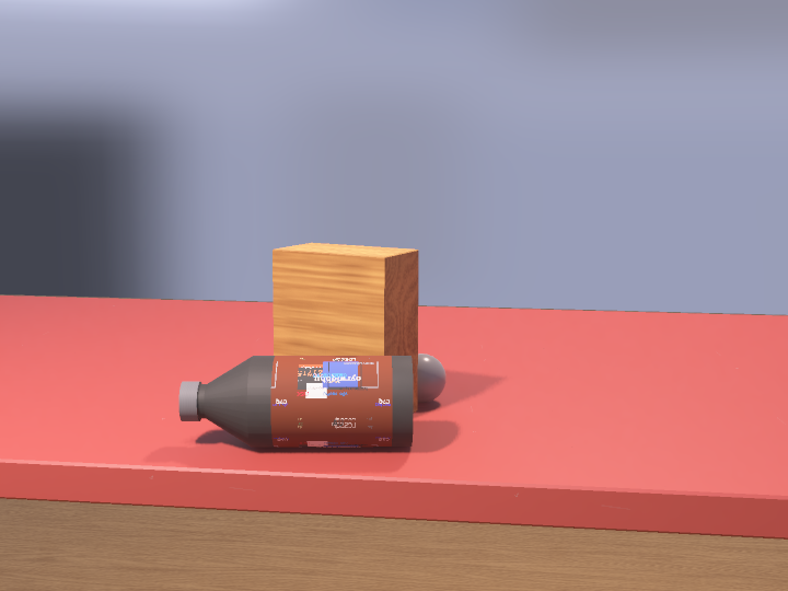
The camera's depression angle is 9 degrees.
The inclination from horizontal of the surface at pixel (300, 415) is 88 degrees.
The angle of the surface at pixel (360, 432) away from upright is 28 degrees.
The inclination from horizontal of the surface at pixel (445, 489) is 89 degrees.
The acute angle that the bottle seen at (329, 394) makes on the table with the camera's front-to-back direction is 88 degrees.
